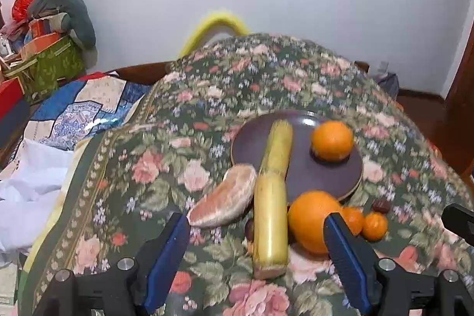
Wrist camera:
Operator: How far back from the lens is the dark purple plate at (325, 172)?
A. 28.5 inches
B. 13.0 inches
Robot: B
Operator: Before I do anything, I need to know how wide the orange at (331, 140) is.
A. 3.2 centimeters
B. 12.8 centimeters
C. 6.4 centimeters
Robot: C
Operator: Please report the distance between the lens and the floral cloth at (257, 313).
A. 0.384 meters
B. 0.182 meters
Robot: B
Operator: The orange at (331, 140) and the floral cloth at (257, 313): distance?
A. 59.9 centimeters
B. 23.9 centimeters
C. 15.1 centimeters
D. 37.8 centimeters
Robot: B
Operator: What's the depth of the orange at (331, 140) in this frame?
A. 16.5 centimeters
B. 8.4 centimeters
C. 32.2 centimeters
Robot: C
